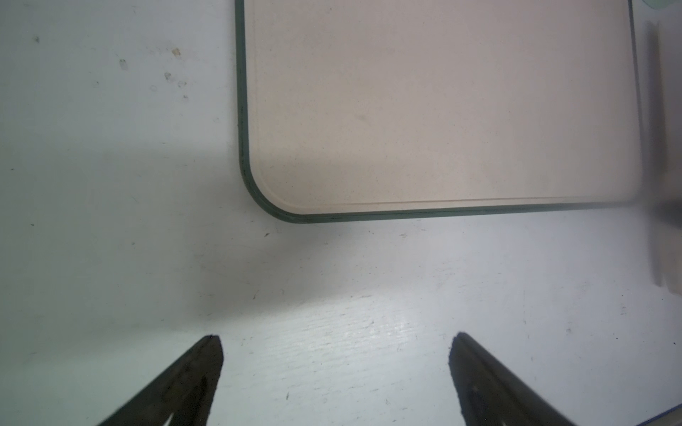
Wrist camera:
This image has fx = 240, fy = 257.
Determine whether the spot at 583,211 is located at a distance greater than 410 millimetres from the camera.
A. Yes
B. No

B

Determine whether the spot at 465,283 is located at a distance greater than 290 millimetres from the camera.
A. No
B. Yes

A

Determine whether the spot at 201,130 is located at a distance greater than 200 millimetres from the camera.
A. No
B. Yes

A

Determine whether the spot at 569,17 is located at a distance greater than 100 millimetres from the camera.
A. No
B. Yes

B

